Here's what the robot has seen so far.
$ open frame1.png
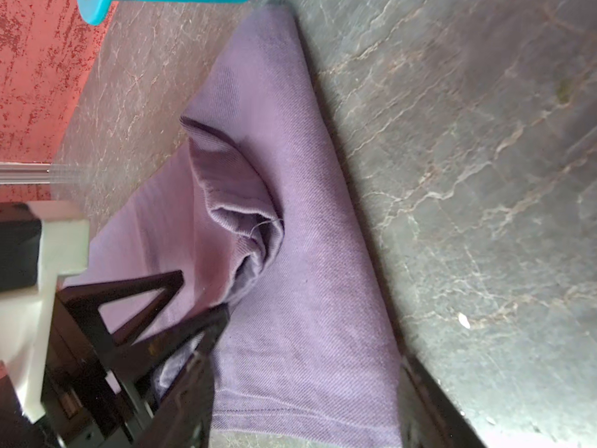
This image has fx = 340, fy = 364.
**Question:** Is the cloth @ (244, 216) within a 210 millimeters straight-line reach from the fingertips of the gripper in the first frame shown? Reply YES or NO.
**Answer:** YES

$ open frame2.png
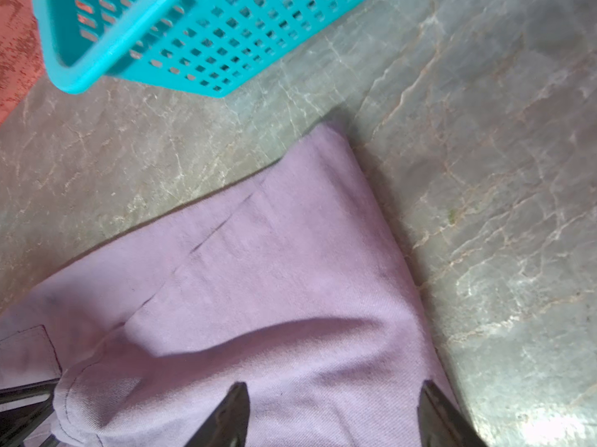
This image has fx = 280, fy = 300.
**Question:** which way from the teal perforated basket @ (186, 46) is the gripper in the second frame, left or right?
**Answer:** right

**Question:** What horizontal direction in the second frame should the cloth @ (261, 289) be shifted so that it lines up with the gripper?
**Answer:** right

